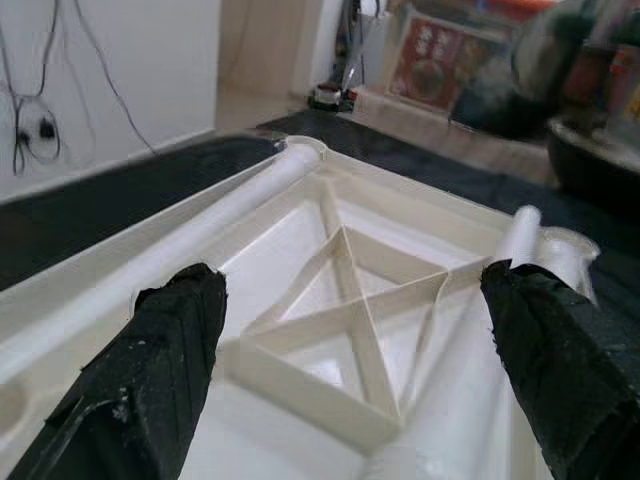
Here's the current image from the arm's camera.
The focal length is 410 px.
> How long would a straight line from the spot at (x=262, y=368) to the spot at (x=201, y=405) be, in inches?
Looks like 5.6 inches.
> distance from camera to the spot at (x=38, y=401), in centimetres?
I'd say 18.0 centimetres.
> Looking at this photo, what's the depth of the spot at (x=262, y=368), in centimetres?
Approximately 22.2 centimetres.
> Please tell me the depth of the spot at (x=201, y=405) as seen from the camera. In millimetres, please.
It's about 85 millimetres away.
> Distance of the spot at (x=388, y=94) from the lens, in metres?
The spot at (x=388, y=94) sits about 0.972 metres away.
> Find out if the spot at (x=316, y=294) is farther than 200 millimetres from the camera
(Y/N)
Y
